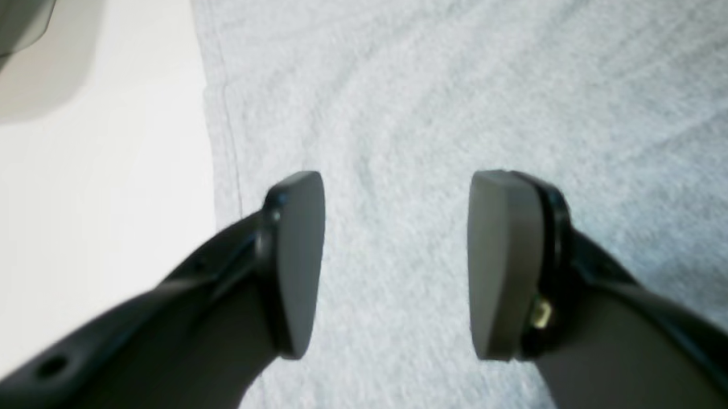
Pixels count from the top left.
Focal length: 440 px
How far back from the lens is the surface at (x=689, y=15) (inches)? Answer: About 10.5 in
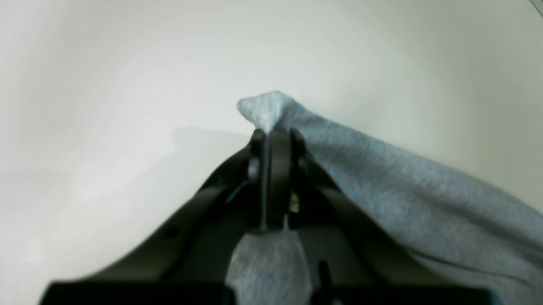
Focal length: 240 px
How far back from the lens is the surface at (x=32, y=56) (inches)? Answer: About 6.3 in
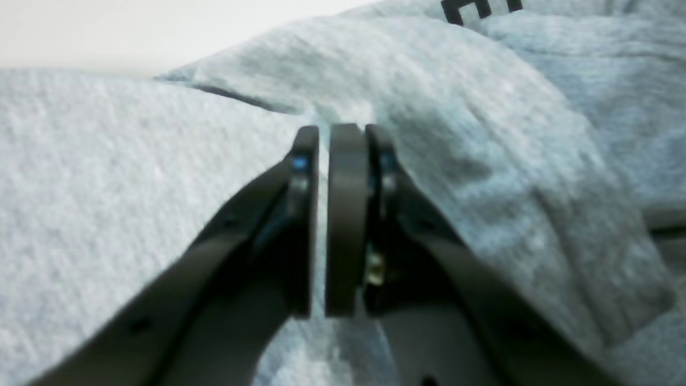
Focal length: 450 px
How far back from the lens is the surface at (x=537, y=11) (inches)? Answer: About 7.2 in
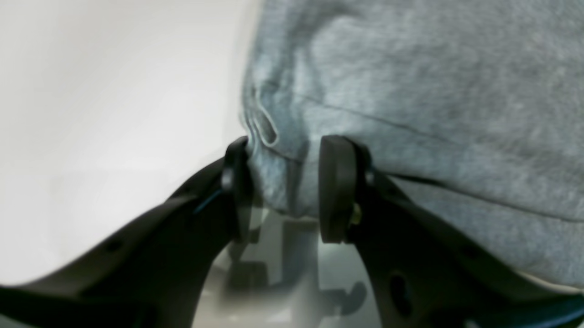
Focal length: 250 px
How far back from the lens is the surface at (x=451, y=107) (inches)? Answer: About 4.8 in
